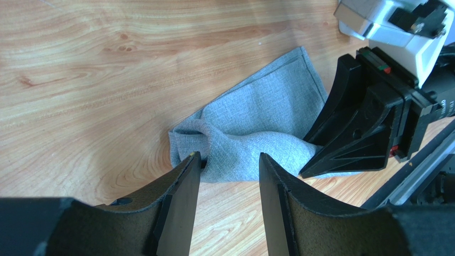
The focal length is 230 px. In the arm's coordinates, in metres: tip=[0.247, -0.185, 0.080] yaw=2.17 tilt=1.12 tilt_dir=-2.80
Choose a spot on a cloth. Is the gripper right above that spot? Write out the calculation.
Cloth: at (256, 120)
Where the gripper would land: (214, 161)
Offset right in the picture ≈ 0.071 m
Offset up in the picture ≈ 0.049 m
Picture right, in the arm's axes = (cos(yaw), sin(yaw)) = (cos(2.17), sin(2.17)) = (-0.564, 0.826)
Picture up, in the arm's axes = (-sin(yaw), cos(yaw)) = (-0.826, -0.564)
Move = offset right × picture right + offset up × picture up = 0.071 × (-0.564, 0.826) + 0.049 × (-0.826, -0.564) = (-0.081, 0.031) m
Target = tip + move = (0.247, -0.185) + (-0.081, 0.031) = (0.166, -0.154) m
Distance to move = √((-0.081)² + 0.031²) = 0.087 m
Lined up (within 0.02 m)? 0.087 ≥ 0.02, so no
